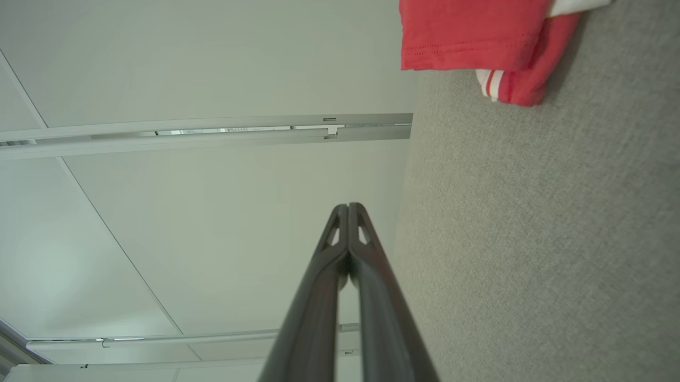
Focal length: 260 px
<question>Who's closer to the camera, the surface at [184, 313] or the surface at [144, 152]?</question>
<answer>the surface at [144, 152]</answer>
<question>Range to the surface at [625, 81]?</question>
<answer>10.7 cm</answer>
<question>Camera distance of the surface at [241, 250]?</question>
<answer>90.0 cm</answer>
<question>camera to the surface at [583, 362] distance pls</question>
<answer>13.3 cm</answer>
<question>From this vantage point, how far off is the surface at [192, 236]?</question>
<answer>85.2 cm</answer>
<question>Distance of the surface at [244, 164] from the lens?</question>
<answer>72.0 cm</answer>
